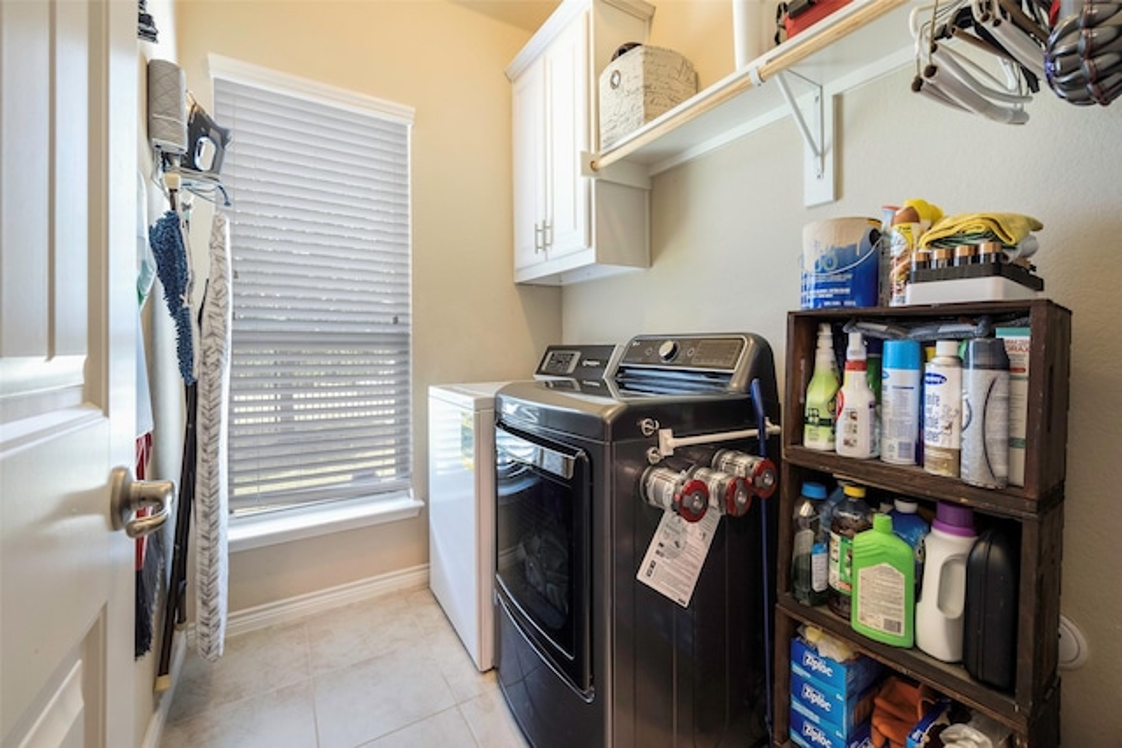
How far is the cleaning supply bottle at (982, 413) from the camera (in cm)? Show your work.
Edge pixels: (986, 337), (984, 488)
True span ≈ 25.4 cm
Apparent span = sqrt((986 - 984)^2 + (488 - 337)^2) = 151 px
Focal length ≈ 470 px
Depth = focal length * true span / apparent span = 470 * 25.4 / 151 = 79.1 cm
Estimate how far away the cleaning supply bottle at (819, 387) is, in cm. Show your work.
Edge pixels: (827, 323), (817, 450)
True span ≈ 28.8 cm
Apparent span = sqrt((827 - 817)^2 + (450 - 323)^2) = 127 px
Depth = focal length * true span / apparent span = 470 * 28.8 / 127 = 106.6 cm
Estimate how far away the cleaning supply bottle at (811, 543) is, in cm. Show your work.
Edge pixels: (809, 481), (808, 605)
True span ≈ 29.4 cm
Apparent span = sqrt((809 - 808)^2 + (605 - 481)^2) = 124 px
Depth = focal length * true span / apparent span = 470 * 29.4 / 124 = 111.4 cm
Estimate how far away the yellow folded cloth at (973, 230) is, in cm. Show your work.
Edge pixels: (926, 231), (1043, 228)
True span ≈ 20.7 cm
Apparent span = sqrt((1043 - 926)^2 + (231 - 228)^2) = 117 px
Depth = focal length * true span / apparent span = 470 * 20.7 / 117 = 83.2 cm
